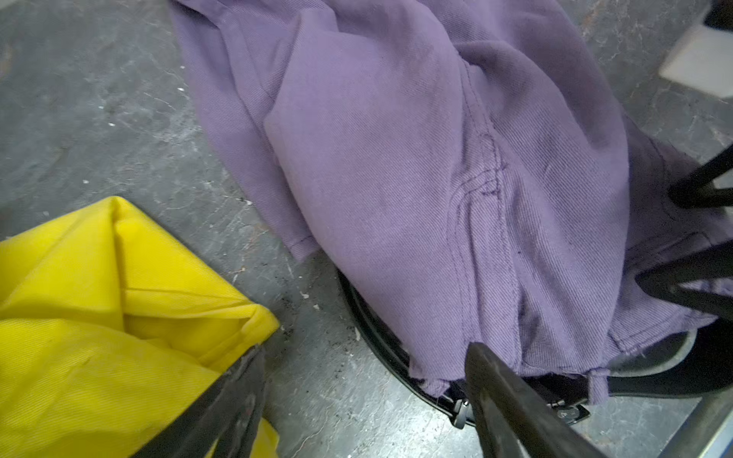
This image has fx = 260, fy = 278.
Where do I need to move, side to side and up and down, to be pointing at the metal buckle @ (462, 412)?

right: 2.4 in / down: 3.6 in

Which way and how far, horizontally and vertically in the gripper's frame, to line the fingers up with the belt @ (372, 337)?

right: 0.2 in / down: 2.7 in

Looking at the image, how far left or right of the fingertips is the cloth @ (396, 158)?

right: 0.7 in

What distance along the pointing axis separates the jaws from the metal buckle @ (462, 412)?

about 1.2 in

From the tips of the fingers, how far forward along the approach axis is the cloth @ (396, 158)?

about 3.8 in

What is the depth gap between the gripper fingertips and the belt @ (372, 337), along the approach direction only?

about 2.7 in

